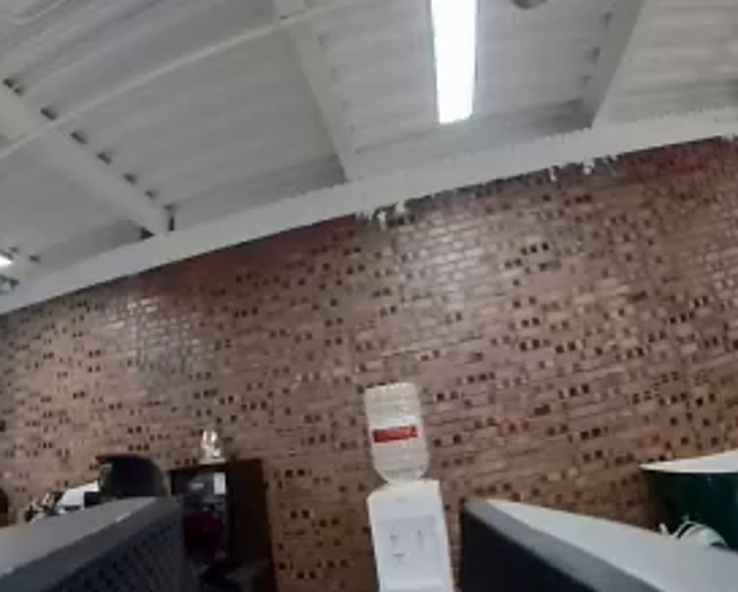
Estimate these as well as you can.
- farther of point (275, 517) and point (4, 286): Point (4, 286).
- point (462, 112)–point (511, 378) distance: 1.4m.
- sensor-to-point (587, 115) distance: 2.6m.
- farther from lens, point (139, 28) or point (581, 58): Point (581, 58).
